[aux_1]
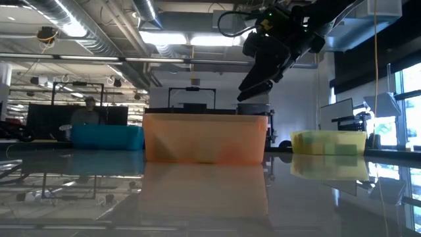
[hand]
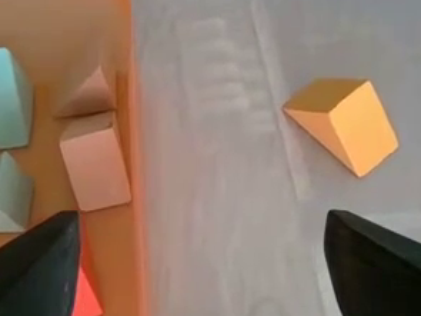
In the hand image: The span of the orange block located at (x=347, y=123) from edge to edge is 3.9 cm.
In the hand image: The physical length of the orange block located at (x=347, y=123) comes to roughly 5.7 cm.
